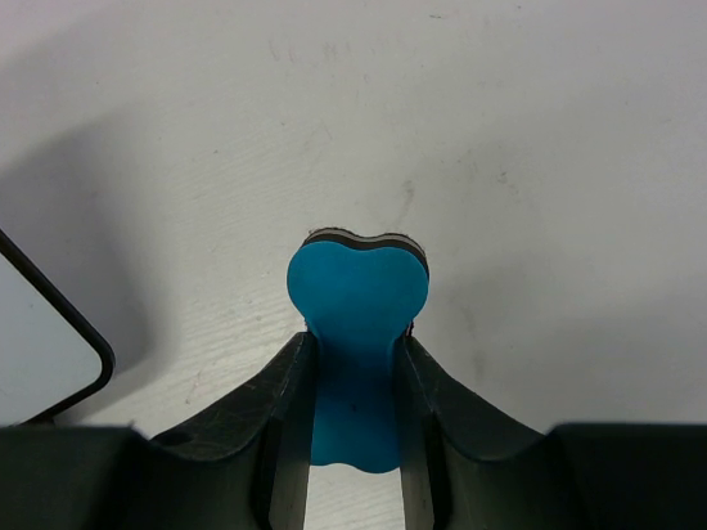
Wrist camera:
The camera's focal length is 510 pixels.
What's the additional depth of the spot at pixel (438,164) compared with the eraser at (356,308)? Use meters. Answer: 0.147 m.
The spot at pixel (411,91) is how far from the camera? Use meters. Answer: 0.292 m.
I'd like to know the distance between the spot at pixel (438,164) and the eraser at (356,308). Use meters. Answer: 0.168 m.
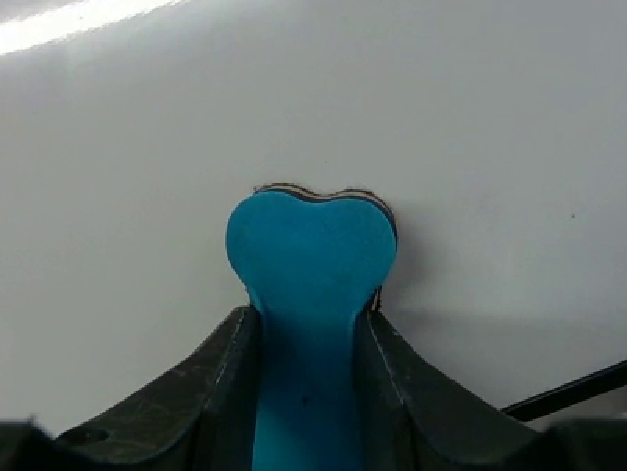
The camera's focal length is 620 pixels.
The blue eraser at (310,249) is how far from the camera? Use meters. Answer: 0.140 m.
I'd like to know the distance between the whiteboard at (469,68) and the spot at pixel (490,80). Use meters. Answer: 0.006 m.
